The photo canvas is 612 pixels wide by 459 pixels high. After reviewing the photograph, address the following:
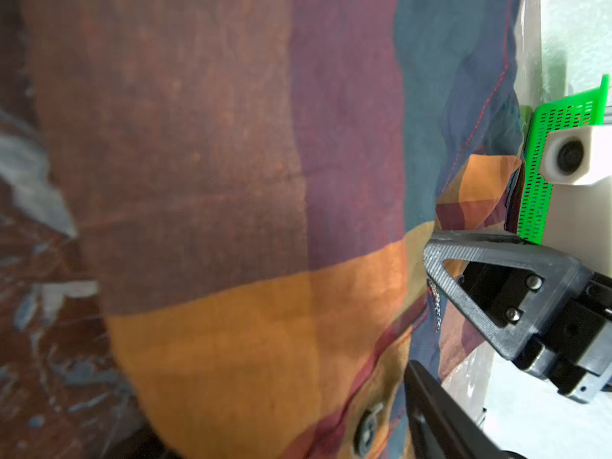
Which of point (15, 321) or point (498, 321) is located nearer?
point (15, 321)

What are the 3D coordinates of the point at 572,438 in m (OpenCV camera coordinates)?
(0.571, 0.419, 0.528)

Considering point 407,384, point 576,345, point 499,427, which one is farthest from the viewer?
point 499,427

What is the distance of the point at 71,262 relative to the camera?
2.50 inches

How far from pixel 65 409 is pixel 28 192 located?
0.05 m

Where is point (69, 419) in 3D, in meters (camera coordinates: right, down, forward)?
(-0.059, 0.045, 0.068)

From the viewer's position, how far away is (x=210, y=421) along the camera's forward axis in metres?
0.06

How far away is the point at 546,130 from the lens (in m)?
0.46

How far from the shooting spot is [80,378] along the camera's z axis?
6.8 centimetres

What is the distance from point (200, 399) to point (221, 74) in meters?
0.07

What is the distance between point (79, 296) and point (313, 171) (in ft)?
0.21

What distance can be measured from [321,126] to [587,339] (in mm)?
179

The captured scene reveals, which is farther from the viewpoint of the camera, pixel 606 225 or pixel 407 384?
pixel 606 225

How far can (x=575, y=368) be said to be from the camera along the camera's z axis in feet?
0.44

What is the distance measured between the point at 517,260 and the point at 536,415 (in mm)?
708

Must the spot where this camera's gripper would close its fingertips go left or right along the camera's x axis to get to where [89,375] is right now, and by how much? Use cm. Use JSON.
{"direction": "left", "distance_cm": 5.9}

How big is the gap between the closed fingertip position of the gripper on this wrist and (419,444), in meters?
0.04

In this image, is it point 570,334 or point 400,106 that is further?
point 570,334

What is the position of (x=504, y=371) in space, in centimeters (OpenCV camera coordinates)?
(50.1, 33.4, 62.6)

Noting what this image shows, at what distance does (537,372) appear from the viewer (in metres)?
0.14

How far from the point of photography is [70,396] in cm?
6.7

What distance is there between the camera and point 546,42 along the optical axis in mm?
494

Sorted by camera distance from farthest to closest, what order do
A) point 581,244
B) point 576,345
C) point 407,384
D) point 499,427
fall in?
point 499,427, point 581,244, point 576,345, point 407,384

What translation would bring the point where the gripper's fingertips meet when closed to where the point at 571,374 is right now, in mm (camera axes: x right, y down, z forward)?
(141, 23, 40)

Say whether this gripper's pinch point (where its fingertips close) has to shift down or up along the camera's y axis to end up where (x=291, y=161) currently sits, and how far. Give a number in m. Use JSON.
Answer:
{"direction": "up", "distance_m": 0.064}

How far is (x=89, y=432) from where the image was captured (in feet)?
0.23
